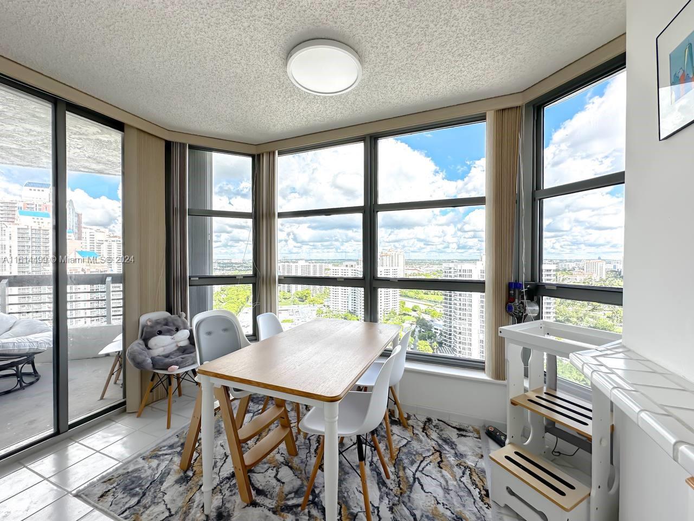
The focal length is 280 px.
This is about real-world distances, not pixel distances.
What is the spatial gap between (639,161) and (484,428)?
2084 mm

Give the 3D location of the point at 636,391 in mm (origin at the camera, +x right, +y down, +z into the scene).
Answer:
(749, 338, 718)

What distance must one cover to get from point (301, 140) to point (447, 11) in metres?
1.90

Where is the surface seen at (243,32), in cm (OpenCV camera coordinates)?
(-60, -132, 160)

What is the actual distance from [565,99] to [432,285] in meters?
1.74

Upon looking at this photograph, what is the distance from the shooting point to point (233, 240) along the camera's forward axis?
10.8 feet

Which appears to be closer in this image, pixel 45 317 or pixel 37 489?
pixel 37 489

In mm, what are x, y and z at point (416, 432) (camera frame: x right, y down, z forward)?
(554, 1365, 2211)

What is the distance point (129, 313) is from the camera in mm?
2592

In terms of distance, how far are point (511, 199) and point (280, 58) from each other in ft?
6.53

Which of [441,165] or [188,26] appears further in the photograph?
[441,165]

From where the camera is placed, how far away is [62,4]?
1426 millimetres

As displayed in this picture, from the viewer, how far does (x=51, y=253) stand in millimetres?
2141

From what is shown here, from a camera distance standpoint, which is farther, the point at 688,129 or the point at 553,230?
the point at 553,230

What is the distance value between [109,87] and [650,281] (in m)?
3.40

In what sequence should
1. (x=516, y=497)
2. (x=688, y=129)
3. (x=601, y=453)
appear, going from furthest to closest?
(x=516, y=497), (x=601, y=453), (x=688, y=129)

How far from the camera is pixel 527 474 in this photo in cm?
144

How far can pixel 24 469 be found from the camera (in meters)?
1.85

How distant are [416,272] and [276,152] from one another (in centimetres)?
209

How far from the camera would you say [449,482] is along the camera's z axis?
1.71m

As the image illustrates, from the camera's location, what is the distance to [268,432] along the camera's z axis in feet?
7.20

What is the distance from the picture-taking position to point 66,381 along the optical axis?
2207 mm

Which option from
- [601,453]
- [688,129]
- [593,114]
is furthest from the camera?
[593,114]
